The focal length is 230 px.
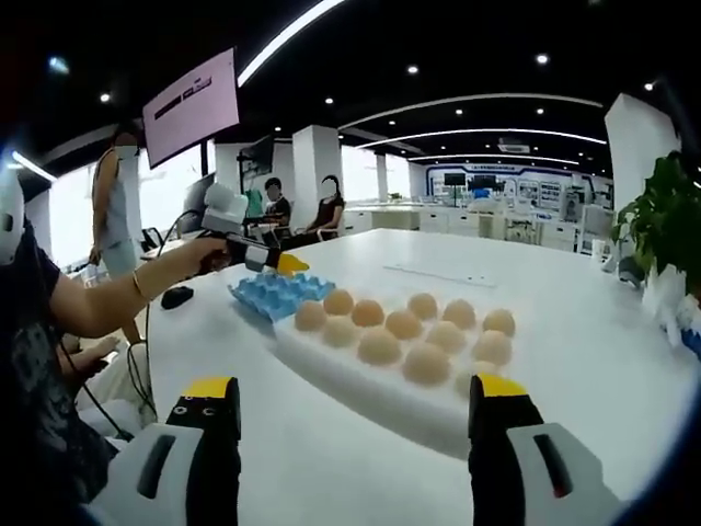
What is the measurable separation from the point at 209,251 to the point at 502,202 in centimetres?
331.4

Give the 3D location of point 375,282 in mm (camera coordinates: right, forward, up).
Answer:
(47, 520, -24)

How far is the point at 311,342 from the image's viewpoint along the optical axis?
25.1 centimetres

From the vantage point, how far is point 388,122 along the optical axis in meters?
4.37

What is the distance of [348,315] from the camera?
1.008 feet

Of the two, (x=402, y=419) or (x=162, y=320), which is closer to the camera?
(x=402, y=419)

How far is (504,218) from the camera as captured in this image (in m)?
2.32

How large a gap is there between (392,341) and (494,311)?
135 millimetres

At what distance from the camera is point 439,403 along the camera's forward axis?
0.15 m

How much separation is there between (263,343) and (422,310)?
22.6 centimetres

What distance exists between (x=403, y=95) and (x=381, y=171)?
2479mm

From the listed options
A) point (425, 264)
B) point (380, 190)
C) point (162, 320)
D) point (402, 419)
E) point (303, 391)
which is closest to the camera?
point (402, 419)

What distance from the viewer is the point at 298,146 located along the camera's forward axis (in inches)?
167.07

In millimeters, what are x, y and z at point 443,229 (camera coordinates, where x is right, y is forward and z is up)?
(1105, 2702, 520)

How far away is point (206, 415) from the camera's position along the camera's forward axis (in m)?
0.06

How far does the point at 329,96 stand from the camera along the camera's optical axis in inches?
120.92

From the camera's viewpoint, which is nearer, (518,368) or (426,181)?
(518,368)

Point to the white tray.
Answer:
(360, 378)
